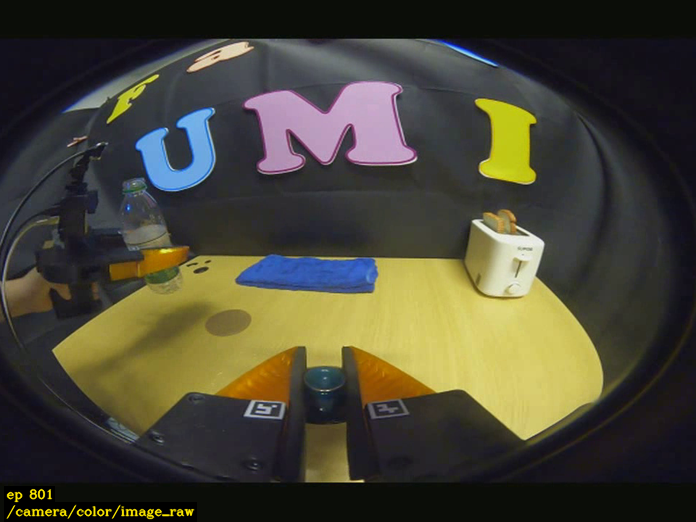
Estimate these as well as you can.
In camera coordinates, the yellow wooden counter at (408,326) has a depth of 14.9 inches.
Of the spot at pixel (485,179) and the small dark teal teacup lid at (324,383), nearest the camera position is the small dark teal teacup lid at (324,383).
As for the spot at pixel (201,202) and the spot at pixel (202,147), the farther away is the spot at pixel (201,202).
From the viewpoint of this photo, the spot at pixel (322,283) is 20.5 inches away.
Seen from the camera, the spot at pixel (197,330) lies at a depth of 14.7 inches.
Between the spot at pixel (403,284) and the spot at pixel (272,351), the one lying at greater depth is the spot at pixel (403,284).
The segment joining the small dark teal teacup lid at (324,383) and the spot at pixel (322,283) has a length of 16.6 inches.
